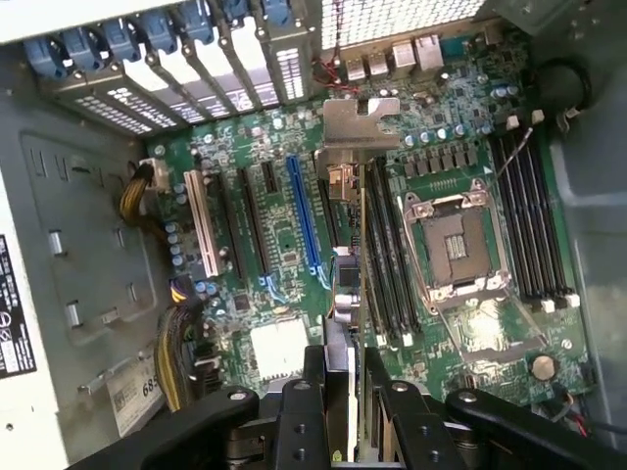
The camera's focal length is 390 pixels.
What's the z-distance of the point at (268, 110) from the camera?
A: 31.5 cm
B: 277.2 cm
C: 134.3 cm
D: 65.1 cm
A
What depth does the camera see the point at (472, 115) at?
A: 62.5 cm
B: 31.1 cm
B
Report the depth value at the point at (535, 211).
A: 140.6 cm
B: 65.9 cm
C: 14.5 cm
D: 30.9 cm
D
Distance of the point at (188, 128) from the lens?
A: 16.6 cm
B: 31.6 cm
B
How far from the point at (188, 128) is the point at (535, 211)?
A: 48.3 cm
B: 29.0 cm
B
Depth of the point at (248, 36) from the viewer?
A: 10.4 cm
B: 20.8 cm
C: 5.2 cm
B
What's the distance to the point at (184, 248) from the camera position?
A: 18.2 cm
B: 31.7 cm
B
